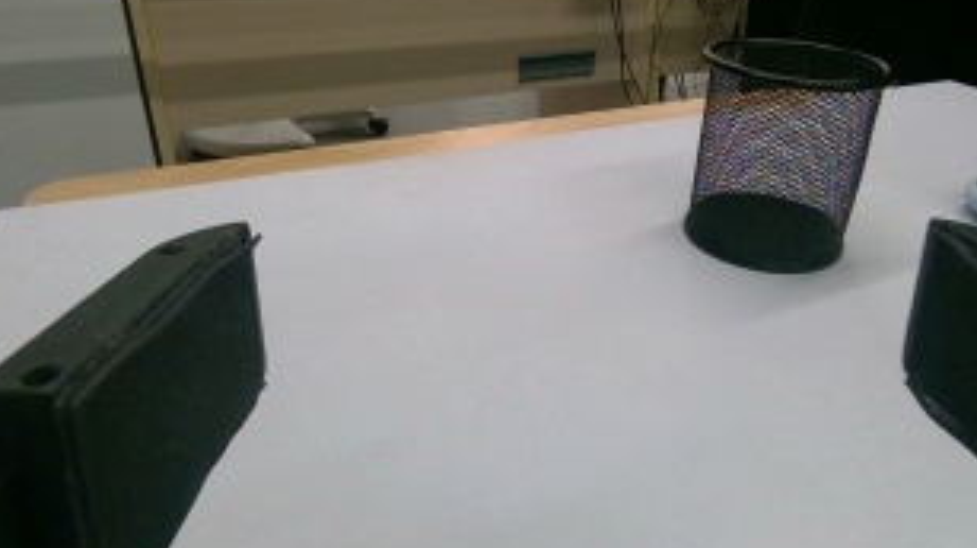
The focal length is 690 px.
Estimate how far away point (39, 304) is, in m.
0.306
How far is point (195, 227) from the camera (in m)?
0.376
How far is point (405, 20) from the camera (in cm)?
149.4
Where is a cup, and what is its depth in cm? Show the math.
Pixel: (794, 90)
Opposite edges: (701, 144), (862, 167)
Apparent size = √((862 − 701)² + (167 − 144)²) = 163 px
True size ≈ 7.5 cm
Depth = focal length × true size / apparent size = 690 × 7.5 / 163 = 31.7 cm
